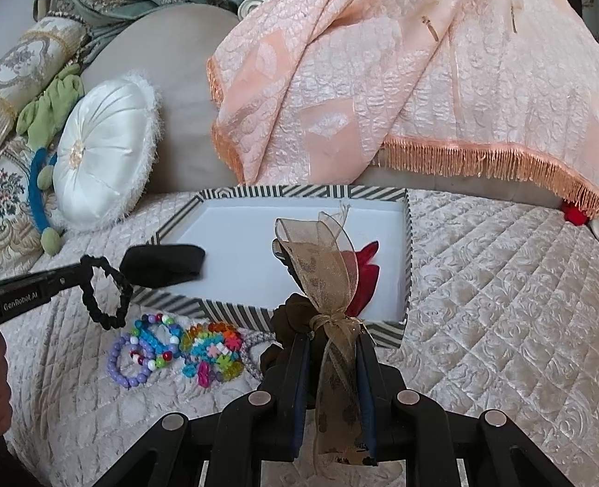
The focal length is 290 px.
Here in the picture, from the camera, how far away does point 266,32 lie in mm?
409

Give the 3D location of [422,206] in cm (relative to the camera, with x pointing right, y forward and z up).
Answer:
(17.8, 38.8, 5.7)

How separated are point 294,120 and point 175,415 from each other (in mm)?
473

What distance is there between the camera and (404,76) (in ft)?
1.136

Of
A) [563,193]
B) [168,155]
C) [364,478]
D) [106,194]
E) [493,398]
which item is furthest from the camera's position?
[168,155]

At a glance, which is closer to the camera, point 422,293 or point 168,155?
point 422,293

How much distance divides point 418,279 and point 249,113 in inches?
15.27

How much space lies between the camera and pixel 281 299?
0.279 meters

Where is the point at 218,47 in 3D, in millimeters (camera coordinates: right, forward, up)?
(-176, 470, 405)

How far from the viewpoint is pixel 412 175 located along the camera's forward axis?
0.435 metres

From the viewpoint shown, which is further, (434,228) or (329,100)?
(329,100)

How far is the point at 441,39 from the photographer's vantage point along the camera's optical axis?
0.312m

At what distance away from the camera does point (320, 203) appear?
0.411 meters

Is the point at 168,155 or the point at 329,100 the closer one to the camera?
the point at 329,100

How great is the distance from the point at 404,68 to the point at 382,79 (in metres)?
0.038

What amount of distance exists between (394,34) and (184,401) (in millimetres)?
557

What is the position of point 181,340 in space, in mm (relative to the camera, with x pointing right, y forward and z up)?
(-112, 240, -87)

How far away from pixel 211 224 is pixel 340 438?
38.9 cm

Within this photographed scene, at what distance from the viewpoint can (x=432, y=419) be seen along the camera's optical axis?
57mm

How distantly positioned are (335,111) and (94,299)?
1.342ft

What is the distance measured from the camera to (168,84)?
20.50 inches

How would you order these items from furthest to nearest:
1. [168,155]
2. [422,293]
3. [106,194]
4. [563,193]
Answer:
[168,155]
[106,194]
[563,193]
[422,293]

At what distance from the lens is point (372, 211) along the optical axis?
387 mm
